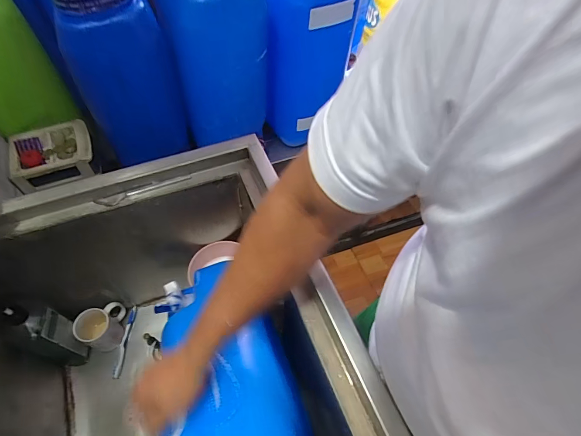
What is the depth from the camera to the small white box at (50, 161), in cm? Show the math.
Opposite edges: (8, 167), (92, 145)
Physical span across the view ≈ 18.9 cm
Span in the image = √((92 - 8)² + (167 - 145)²) = 87 px
Focal length ≈ 330 px
Distance from the camera = focal length · physical span / span in the image = 330 · 18.9 / 87 = 71.7 cm
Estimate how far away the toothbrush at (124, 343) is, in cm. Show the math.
Opposite edges: (133, 307), (115, 379)
Physical span across the view ≈ 18.5 cm
Span in the image = √((133 - 115)² + (379 - 307)²) = 74 px
Distance from the camera = focal length · physical span / span in the image = 330 · 18.5 / 74 = 82.5 cm
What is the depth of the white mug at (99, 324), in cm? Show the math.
Opposite edges: (71, 327), (125, 327)
Physical span across the view ≈ 12.9 cm
Span in the image = 125 - 71 = 54 px
Distance from the camera = focal length · physical span / span in the image = 330 · 12.9 / 54 = 78.8 cm
